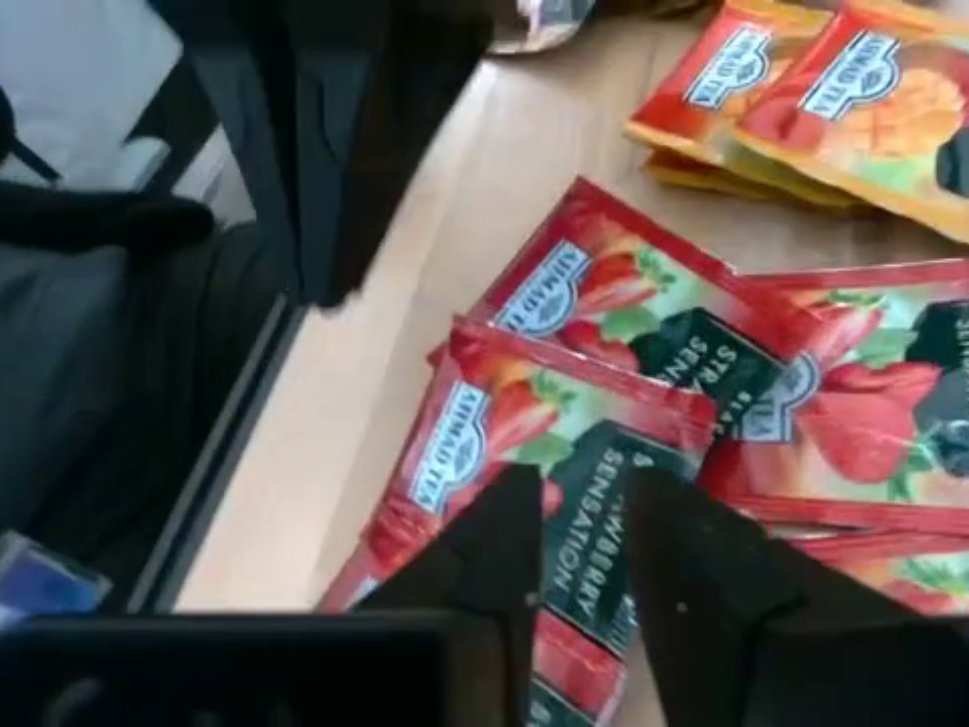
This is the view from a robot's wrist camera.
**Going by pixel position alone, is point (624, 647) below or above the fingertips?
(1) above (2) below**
(2)

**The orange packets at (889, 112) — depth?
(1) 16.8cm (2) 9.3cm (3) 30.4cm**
(1)

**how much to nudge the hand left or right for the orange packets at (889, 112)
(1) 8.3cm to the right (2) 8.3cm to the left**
(1)

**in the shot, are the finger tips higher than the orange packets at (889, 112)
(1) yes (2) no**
(2)

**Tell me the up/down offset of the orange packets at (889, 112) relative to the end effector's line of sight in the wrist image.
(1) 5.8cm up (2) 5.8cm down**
(1)

